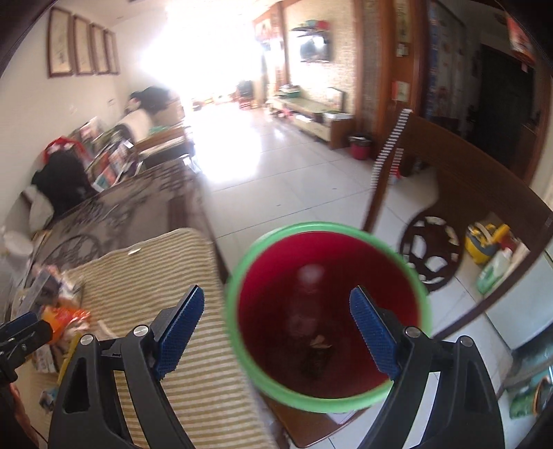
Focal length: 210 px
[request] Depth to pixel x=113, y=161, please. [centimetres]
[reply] 118.9 cm
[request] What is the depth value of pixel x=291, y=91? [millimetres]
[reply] 2964 mm
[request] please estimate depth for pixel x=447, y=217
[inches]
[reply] 12.5 in
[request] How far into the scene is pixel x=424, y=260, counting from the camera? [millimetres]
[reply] 383 mm
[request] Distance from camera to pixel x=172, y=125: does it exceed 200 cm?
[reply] yes
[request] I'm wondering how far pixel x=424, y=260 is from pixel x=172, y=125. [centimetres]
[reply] 324.4 cm
